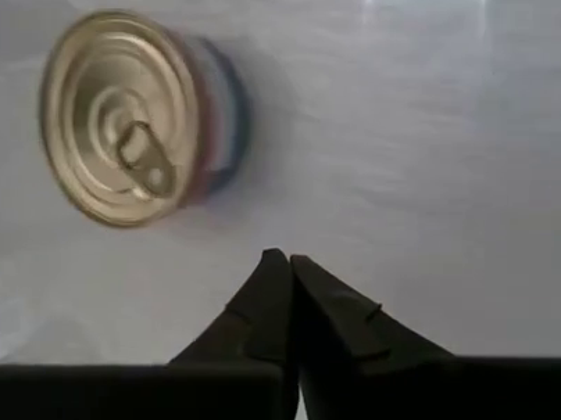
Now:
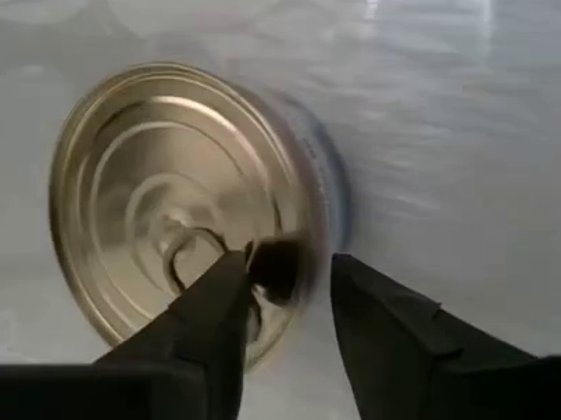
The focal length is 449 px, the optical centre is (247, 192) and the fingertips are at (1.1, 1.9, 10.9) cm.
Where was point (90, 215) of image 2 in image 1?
[68, 124]
